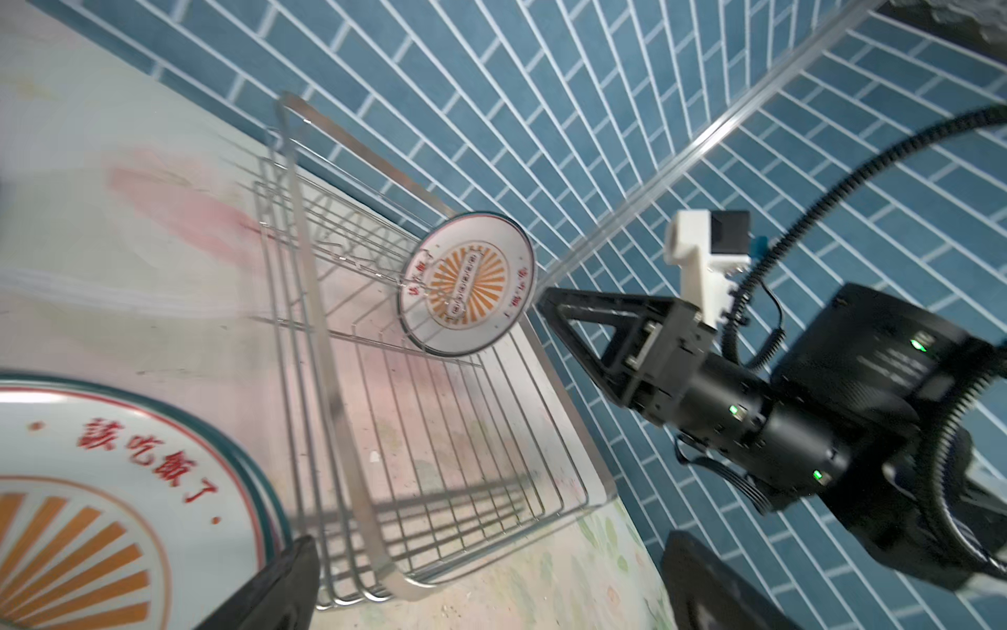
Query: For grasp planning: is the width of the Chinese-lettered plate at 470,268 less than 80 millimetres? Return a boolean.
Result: false
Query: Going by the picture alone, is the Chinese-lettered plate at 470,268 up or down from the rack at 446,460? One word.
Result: up
